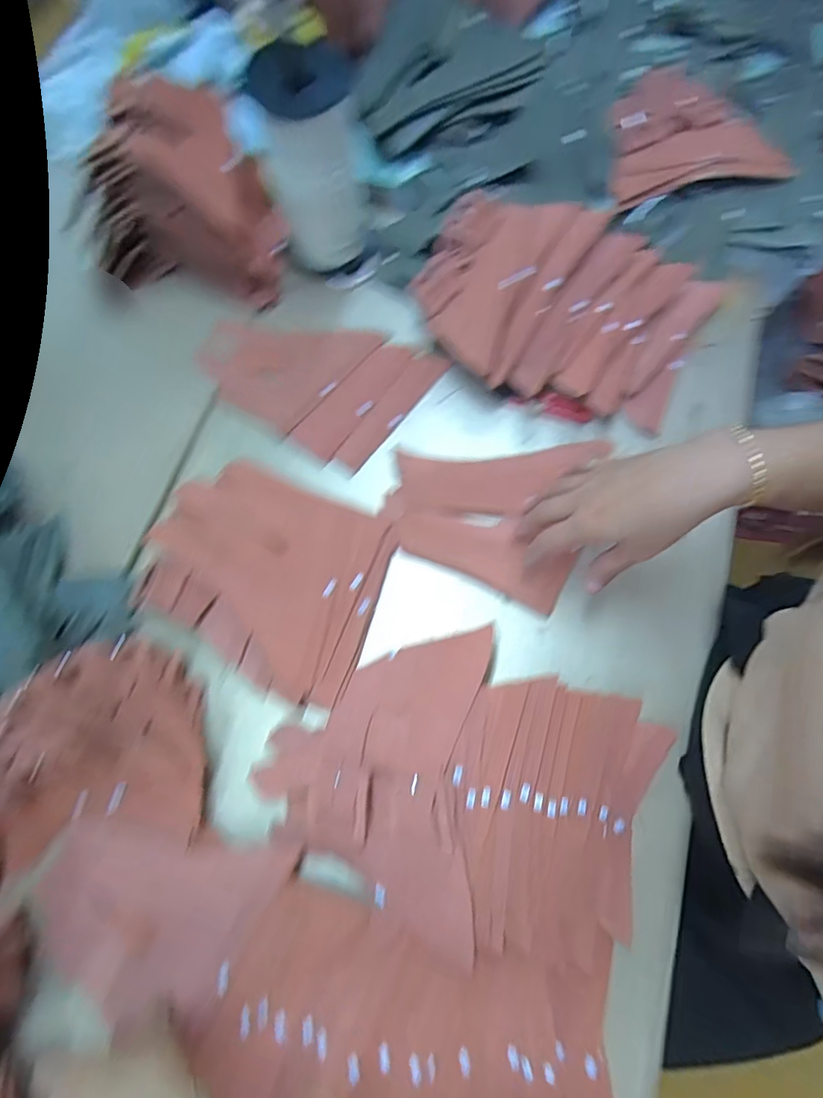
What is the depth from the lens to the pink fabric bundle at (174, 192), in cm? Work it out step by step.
Edge pixels: (133, 75), (133, 288)
Physical size across the view ≈ 22.3 cm
Apparent size = 288 − 75 = 213 px
Focal length ≈ 510 px
Distance = focal length × physical size ÷ apparent size = 510 × 22.3 ÷ 213 = 53.4 cm
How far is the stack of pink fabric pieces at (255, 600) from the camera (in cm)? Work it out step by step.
Edge pixels: (147, 537), (369, 628)
Physical size across the view ≈ 21.0 cm
Apparent size = √((369 − 147)² + (628 − 537)²) = 240 px
Distance = focal length × physical size ÷ apparent size = 510 × 21.0 ÷ 240 = 44.6 cm
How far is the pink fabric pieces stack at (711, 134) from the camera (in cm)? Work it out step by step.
Edge pixels: (612, 168), (792, 168)
Physical size across the view ≈ 19.6 cm
Apparent size = 792 − 612 = 180 px
Distance = focal length × physical size ÷ apparent size = 510 × 19.6 ÷ 180 = 55.5 cm
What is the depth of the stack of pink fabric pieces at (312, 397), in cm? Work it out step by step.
Edge pixels: (205, 344), (409, 414)
Physical size across the view ≈ 23.0 cm
Apparent size = √((409 − 205)² + (414 − 344)²) = 216 px
Distance = focal length × physical size ÷ apparent size = 510 × 23.0 ÷ 216 = 54.3 cm
